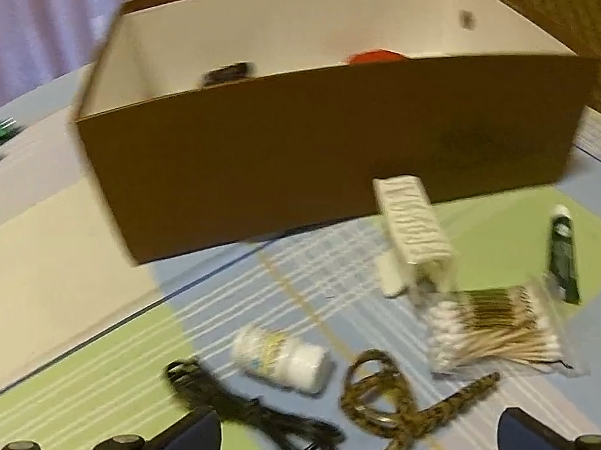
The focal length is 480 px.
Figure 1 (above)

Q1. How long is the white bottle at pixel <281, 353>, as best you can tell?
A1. 5.2 centimeters

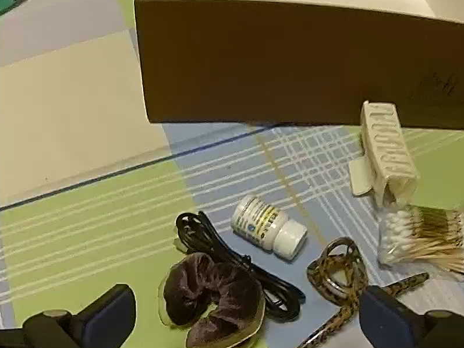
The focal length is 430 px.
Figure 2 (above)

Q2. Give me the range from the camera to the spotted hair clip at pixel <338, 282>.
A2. 26.9 centimeters

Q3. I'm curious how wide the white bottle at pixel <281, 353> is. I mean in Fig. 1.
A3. 2.8 centimeters

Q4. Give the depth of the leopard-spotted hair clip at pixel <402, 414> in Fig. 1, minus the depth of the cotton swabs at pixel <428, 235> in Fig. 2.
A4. -4.3 centimeters

